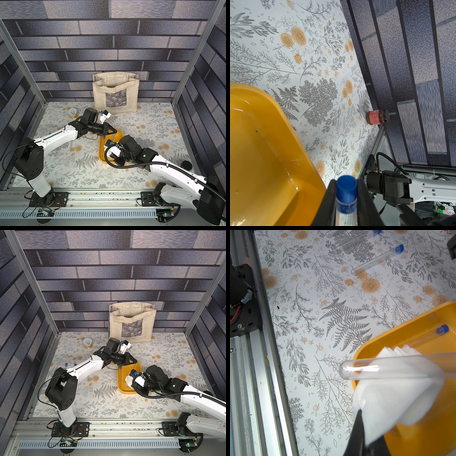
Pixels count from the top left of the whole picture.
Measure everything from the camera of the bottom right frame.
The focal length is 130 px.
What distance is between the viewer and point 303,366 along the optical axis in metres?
0.27

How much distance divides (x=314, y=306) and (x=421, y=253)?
0.32 metres

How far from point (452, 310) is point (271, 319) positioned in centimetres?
38.4

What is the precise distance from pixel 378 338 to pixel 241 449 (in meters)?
0.29

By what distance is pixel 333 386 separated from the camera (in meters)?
0.25

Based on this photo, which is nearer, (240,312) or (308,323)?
(308,323)

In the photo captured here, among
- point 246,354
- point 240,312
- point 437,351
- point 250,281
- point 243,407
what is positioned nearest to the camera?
point 437,351

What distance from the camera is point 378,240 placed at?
360mm

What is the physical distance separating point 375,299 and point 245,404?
330 mm

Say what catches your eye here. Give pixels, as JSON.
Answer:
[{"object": "cloth", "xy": [394, 396]}]

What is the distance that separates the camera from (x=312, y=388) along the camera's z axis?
0.26 metres

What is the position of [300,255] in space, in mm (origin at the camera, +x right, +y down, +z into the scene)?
(-116, -233, 389)

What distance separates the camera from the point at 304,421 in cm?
23.8

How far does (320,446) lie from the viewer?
8.66 inches

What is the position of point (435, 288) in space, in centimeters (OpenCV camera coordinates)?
(22.4, -12.3, 27.5)

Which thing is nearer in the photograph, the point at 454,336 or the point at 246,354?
the point at 454,336

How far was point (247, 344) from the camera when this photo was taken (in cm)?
31.9

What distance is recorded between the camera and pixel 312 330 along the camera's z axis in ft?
0.98
